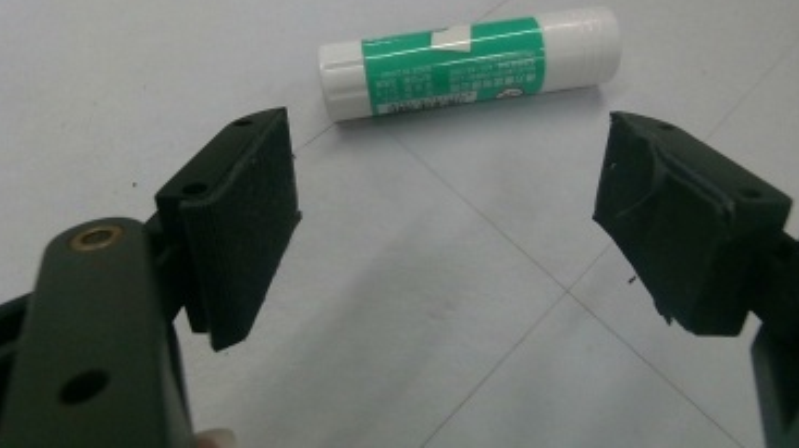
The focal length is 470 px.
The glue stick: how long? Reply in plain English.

Around 9.6 cm long.

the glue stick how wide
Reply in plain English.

The glue stick: about 2.5 cm.

